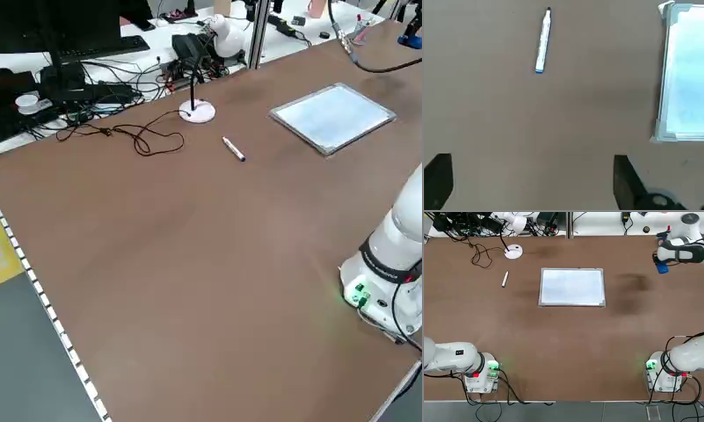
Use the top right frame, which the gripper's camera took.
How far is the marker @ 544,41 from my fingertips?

42.2 cm

